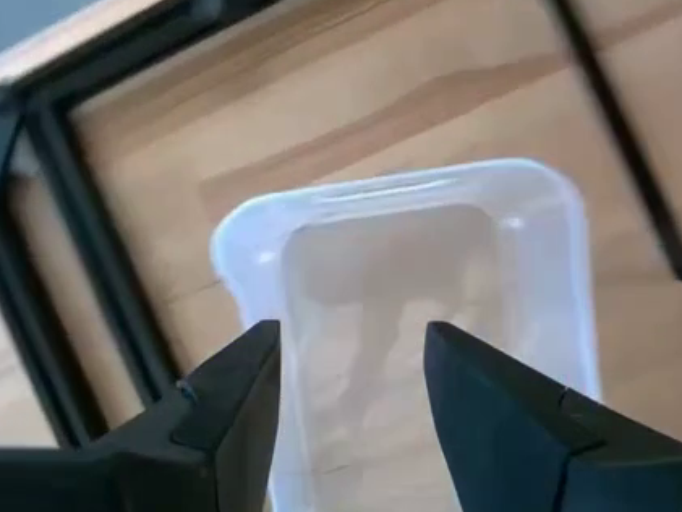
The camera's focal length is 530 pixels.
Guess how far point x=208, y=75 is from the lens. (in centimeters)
28.6 cm
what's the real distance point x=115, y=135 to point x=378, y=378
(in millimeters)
202 mm
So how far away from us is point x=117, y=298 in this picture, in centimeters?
28.8 cm
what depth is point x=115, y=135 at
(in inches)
11.5 in
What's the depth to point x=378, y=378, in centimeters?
29.1 cm
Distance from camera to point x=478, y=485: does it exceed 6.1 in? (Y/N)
N
